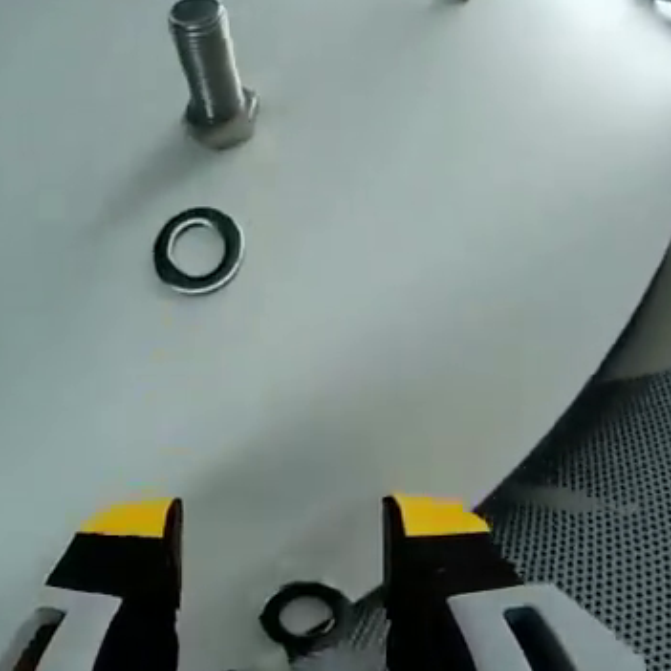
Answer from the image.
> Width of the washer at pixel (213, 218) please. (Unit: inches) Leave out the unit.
1.4
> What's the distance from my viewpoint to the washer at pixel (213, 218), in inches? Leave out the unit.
6.1
